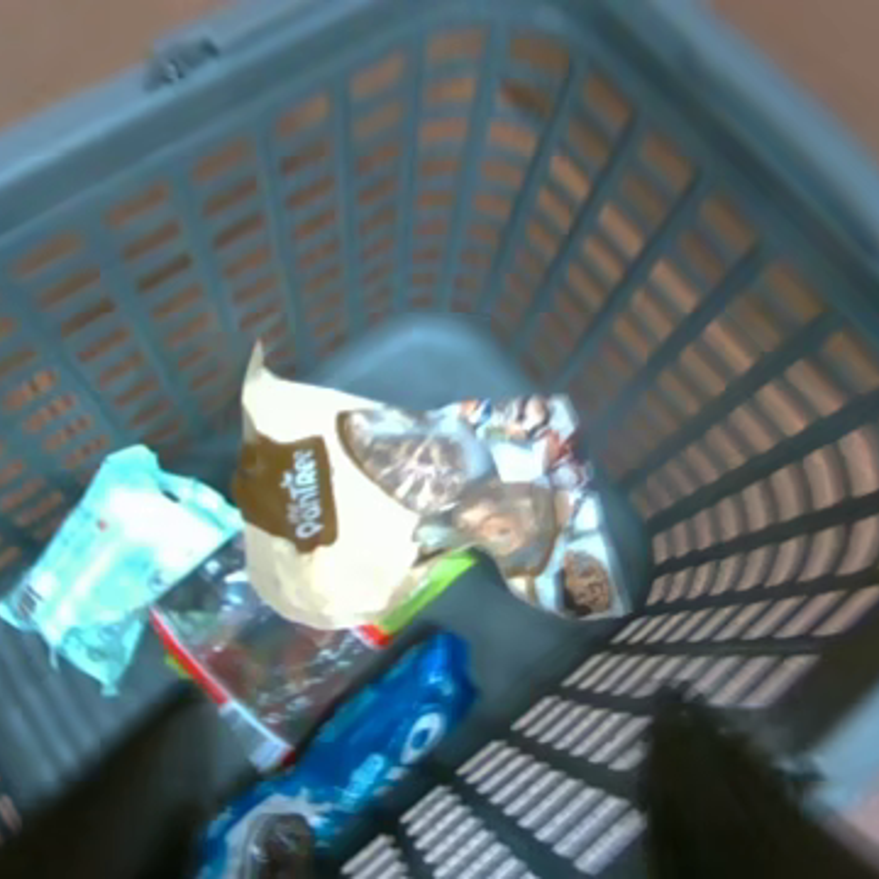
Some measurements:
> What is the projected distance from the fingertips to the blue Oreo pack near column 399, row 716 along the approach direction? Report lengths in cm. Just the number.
22.7
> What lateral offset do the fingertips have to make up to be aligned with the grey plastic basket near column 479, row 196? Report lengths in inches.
right: 1.2
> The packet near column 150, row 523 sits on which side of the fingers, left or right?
left
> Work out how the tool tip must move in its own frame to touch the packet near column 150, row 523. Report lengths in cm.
left: 13.8, then down: 14.6, then forward: 27.9
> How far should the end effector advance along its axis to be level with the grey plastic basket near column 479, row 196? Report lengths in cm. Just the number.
33.6
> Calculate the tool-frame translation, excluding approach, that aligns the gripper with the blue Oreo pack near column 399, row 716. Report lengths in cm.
left: 0.8, then down: 22.8
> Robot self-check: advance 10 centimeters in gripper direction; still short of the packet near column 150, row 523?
Yes
